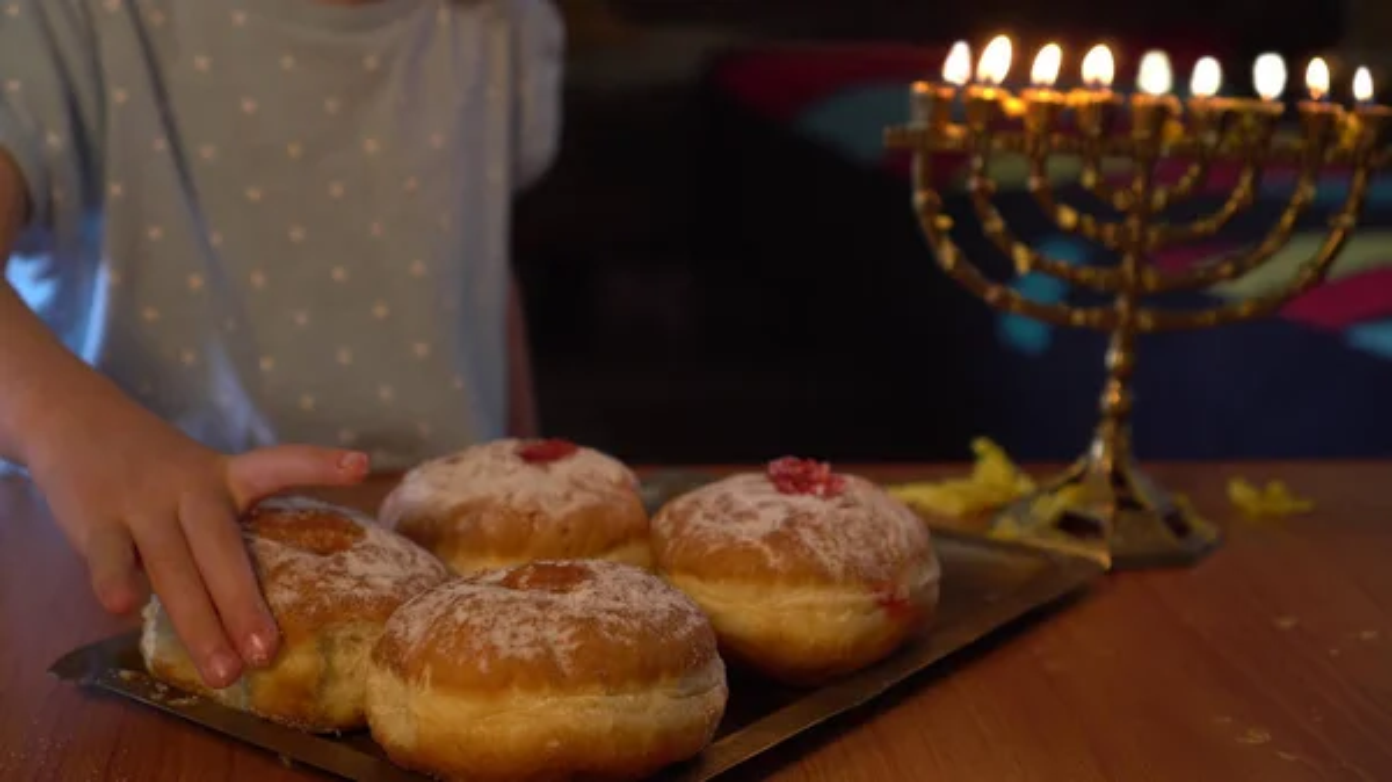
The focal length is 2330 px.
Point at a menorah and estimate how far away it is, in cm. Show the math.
Pixel: (1133, 237)
Edges: (1086, 553), (1156, 52)
Size in pixels = √((1156 − 1086)² + (553 − 52)²) = 506 px
Physical size ≈ 18.0 cm
Depth = focal length × physical size / size in pixels = 2330 × 18.0 / 506 = 82.9 cm
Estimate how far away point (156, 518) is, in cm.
65.3
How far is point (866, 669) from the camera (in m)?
0.671
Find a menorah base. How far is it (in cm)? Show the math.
Pixel: (1110, 520)
Edges: (1001, 511), (1219, 534)
Size in pixels = √((1219 − 1001)² + (534 − 511)²) = 219 px
Physical size ≈ 7.6 cm
Depth = focal length × physical size / size in pixels = 2330 × 7.6 / 219 = 80.9 cm
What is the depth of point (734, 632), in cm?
66.8
